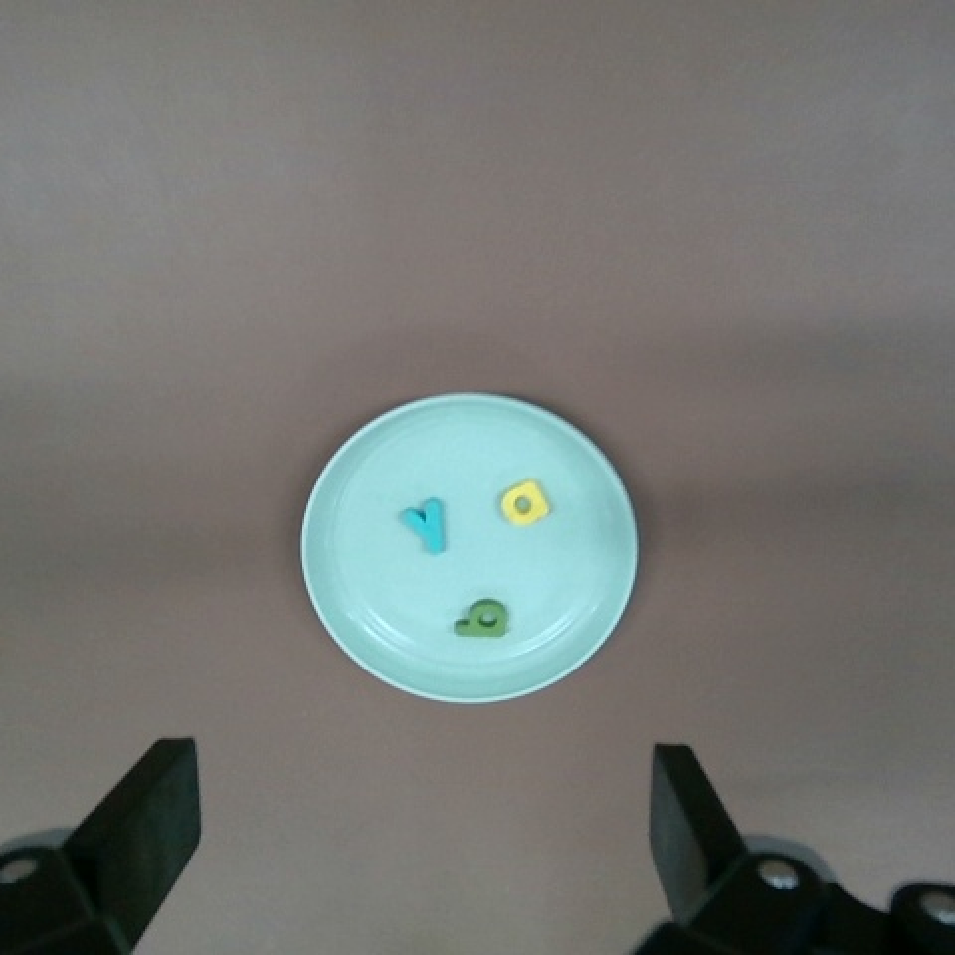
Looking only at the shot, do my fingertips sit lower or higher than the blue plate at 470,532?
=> Lower.
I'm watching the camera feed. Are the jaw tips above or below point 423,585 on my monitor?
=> Below.
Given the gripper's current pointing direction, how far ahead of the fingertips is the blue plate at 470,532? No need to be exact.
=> 0.31 m forward.
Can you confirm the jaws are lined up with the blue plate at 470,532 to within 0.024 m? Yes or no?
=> Yes
